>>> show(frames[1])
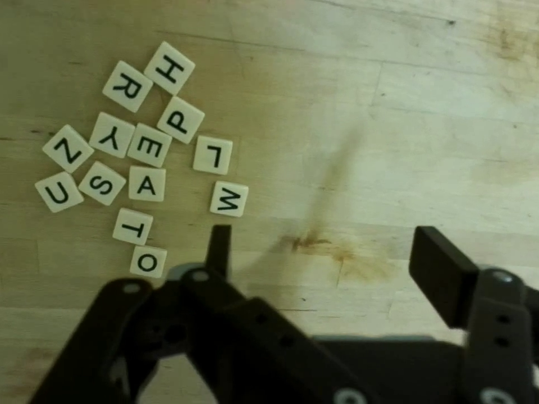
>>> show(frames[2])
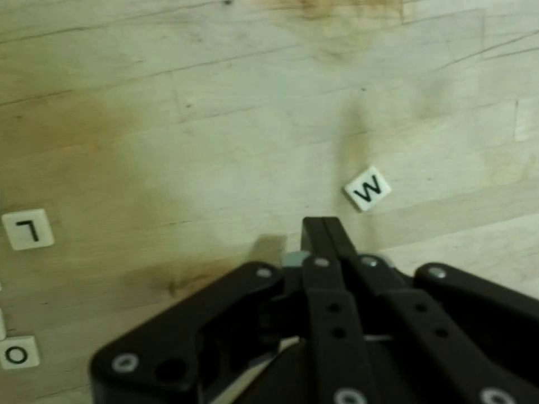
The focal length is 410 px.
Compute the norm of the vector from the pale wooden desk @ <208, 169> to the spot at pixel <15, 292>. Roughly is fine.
approx. 5 inches
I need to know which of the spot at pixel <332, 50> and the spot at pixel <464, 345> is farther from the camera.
the spot at pixel <332, 50>
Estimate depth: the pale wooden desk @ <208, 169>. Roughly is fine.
approx. 8 inches
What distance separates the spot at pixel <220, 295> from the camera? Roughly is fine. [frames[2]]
approx. 4 inches
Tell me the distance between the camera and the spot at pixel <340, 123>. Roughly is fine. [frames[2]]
approx. 8 inches
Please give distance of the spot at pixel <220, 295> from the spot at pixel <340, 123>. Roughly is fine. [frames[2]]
approx. 5 inches
